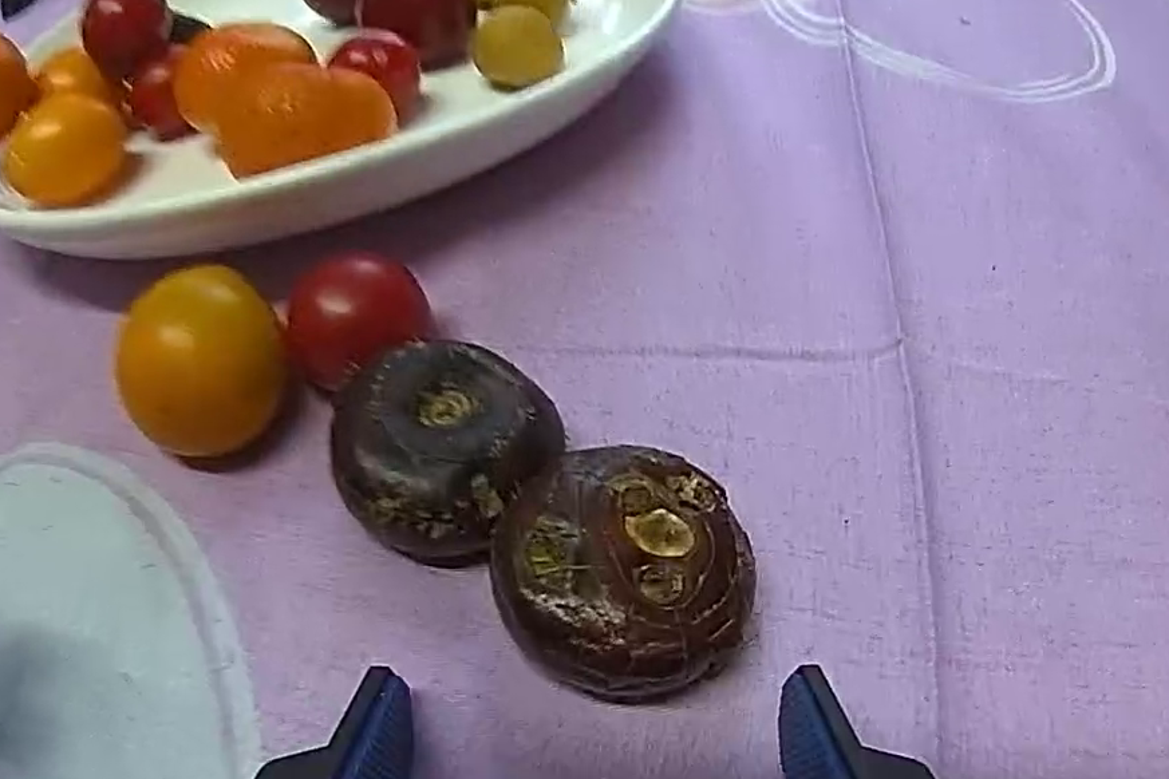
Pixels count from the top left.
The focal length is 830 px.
Which direction, left or right as seen by the camera, moves the red fruit at pixel (359, 303) horizontally farther from the dark fruit at pixel (619, 557)?
=> left
Should a rope on the plate at pixel (180, 206) be pulled leftwards to centre it in the frame?
=> no
In image pixels, stepping by dx = x of the red fruit at pixel (359, 303) minus x of the dark fruit at pixel (619, 557) moves you which way, left or right?
=> left
If I add a logo on one half, which half keeps it off the part of the plate at pixel (180, 206), left or right?
=> right
